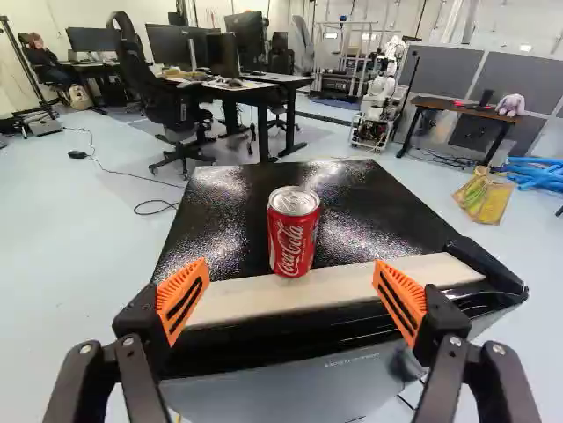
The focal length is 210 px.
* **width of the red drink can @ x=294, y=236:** 2 inches
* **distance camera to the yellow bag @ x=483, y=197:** 66 inches
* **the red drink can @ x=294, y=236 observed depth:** 9 inches
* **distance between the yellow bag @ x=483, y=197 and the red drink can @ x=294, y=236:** 84 inches
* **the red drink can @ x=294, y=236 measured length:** 4 inches
